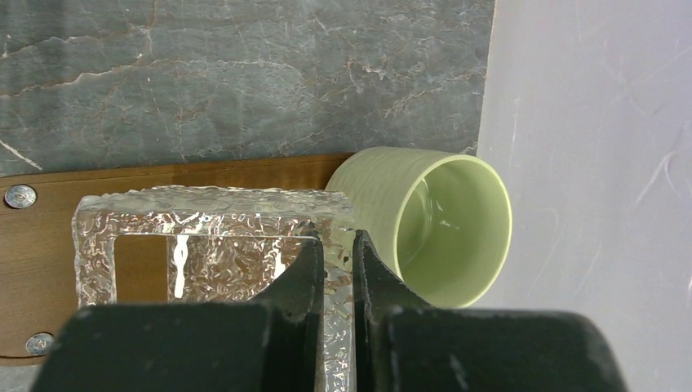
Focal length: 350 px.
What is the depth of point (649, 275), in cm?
26.7
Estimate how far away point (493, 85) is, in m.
0.409
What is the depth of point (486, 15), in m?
0.350
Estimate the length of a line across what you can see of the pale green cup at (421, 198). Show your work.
Actual size ≈ 11.2 cm
Opposite edges: (371, 148), (497, 274)
Size in pixels = sqrt((497 - 371)^2 + (274 - 148)^2) = 178 px
